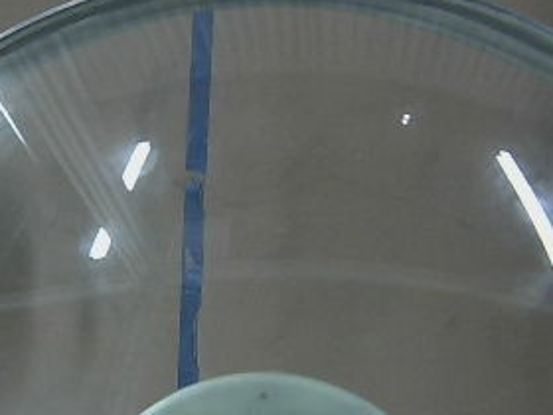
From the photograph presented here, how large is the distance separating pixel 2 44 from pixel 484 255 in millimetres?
272

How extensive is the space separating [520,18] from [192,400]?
10.9 cm

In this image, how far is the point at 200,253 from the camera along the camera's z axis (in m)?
0.403

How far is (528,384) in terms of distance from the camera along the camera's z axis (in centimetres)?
44.0

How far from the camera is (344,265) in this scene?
1.414ft

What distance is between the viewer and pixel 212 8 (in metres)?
0.217

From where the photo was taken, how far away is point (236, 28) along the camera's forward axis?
22.3 cm

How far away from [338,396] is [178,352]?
0.936 ft

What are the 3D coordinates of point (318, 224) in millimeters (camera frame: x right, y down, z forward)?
(19, 8, 416)

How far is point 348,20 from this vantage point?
0.219 metres

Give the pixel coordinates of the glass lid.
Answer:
(346,192)

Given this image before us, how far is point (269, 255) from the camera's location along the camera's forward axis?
42.5 cm

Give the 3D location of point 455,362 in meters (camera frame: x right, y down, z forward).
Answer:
(0.084, 0.073, 0.440)

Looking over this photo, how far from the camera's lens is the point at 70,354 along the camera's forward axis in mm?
430

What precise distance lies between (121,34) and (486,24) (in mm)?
82
